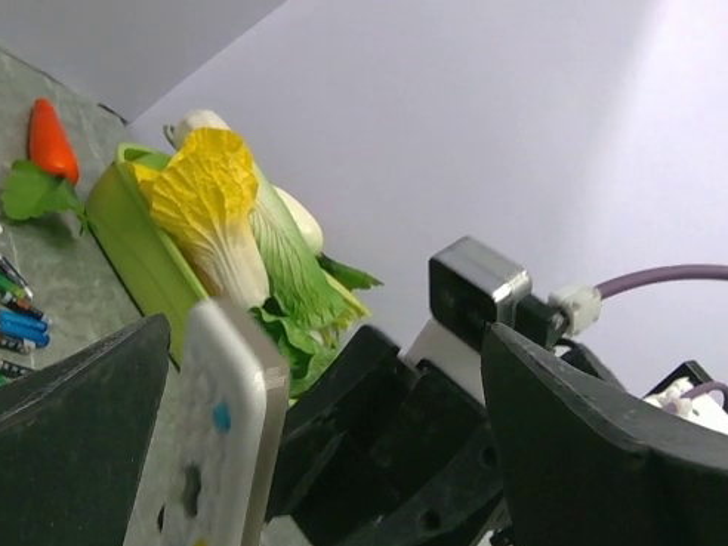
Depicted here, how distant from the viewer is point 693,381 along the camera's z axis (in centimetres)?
50.4

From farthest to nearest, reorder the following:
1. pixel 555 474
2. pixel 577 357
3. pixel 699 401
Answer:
pixel 699 401 → pixel 577 357 → pixel 555 474

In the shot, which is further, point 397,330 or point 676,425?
point 397,330

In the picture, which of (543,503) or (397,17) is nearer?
(543,503)

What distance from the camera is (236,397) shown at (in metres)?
0.153

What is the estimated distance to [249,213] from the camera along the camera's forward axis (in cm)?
60.8

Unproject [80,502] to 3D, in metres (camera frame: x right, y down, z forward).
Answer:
(-0.050, 0.040, 0.100)

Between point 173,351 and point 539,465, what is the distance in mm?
542

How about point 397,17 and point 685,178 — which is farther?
point 397,17

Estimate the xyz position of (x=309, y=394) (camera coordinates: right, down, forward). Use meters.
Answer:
(-0.024, 0.054, 0.259)

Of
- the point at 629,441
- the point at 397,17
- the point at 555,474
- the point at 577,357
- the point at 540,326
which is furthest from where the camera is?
the point at 397,17

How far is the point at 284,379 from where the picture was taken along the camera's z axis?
15.7 centimetres

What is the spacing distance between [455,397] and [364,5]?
2.618 ft

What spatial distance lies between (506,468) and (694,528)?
0.221 ft

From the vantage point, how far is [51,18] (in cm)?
71.8

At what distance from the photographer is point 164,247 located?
0.572m

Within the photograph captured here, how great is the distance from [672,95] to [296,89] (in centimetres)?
54.4

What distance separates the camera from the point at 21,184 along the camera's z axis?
1.666ft

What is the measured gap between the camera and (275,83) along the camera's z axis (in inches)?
35.97

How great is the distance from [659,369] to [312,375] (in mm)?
494

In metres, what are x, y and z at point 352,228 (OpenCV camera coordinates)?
(-0.017, -0.067, 0.871)

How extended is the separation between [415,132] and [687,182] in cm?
38.1

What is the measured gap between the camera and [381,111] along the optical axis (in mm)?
877
